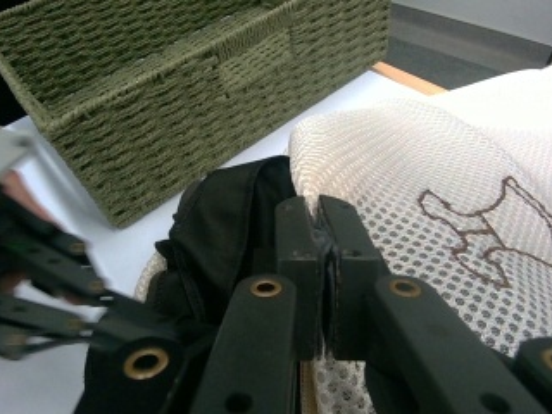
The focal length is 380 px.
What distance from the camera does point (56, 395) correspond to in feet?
0.883

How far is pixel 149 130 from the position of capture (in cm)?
31.3

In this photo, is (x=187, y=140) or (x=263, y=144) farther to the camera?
(x=263, y=144)

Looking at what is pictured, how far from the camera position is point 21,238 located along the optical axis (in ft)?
0.601

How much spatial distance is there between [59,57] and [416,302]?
1.762 ft

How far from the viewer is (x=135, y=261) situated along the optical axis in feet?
1.080

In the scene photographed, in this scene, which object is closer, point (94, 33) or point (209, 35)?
point (94, 33)

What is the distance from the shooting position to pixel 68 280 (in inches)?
7.32

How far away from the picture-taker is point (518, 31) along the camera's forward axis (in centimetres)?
139.5

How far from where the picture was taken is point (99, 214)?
1.203 feet

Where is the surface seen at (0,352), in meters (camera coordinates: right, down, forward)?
(-0.121, 0.064, 0.165)

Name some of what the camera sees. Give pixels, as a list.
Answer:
- mesh bag (468, 199)

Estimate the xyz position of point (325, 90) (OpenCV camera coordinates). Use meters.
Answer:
(0.055, -0.131, 0.420)

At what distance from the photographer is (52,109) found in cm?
48.0

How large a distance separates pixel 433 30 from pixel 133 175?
165.8cm

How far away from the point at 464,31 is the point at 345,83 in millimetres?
1395

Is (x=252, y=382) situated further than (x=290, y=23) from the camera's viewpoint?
No

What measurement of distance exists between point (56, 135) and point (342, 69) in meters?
0.295
